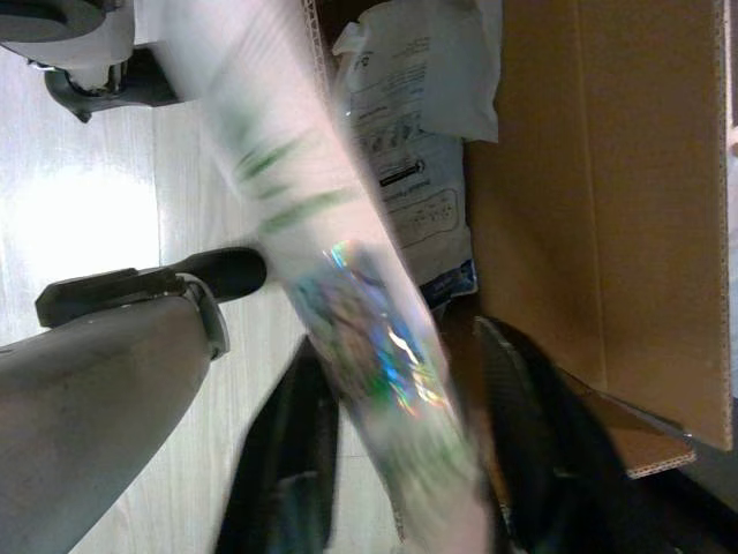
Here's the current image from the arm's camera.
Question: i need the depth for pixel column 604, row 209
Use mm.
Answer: 339

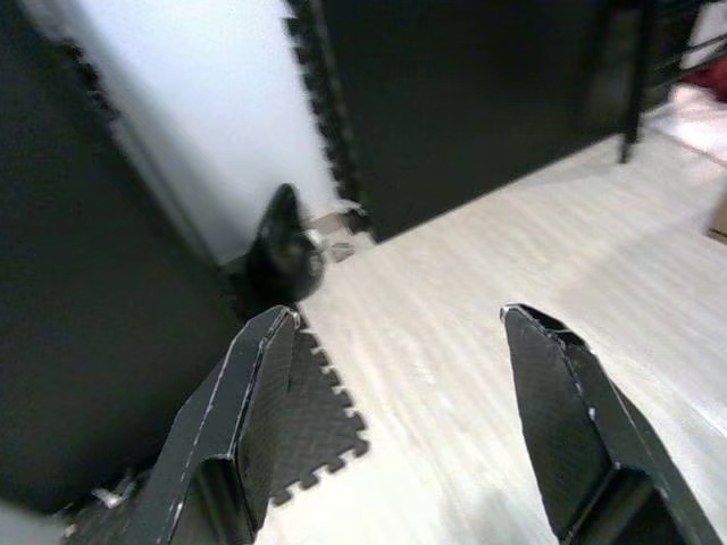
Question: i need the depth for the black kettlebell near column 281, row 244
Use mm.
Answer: 967

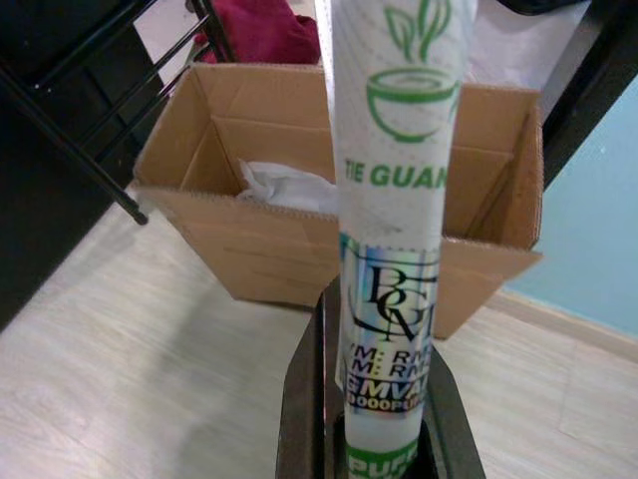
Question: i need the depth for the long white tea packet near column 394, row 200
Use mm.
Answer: 49

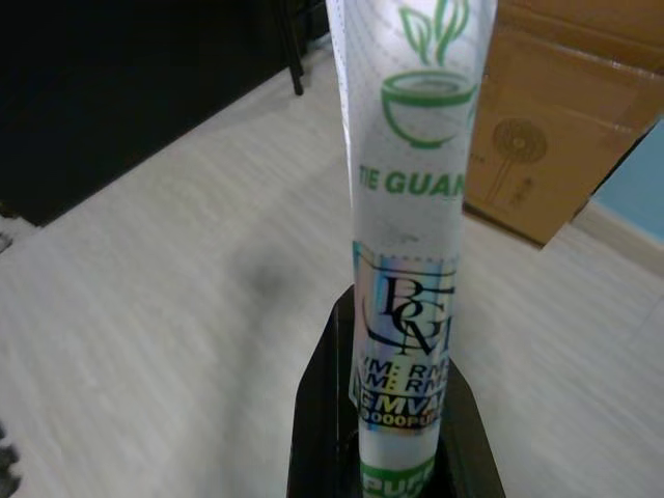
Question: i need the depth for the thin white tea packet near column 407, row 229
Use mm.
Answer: 51

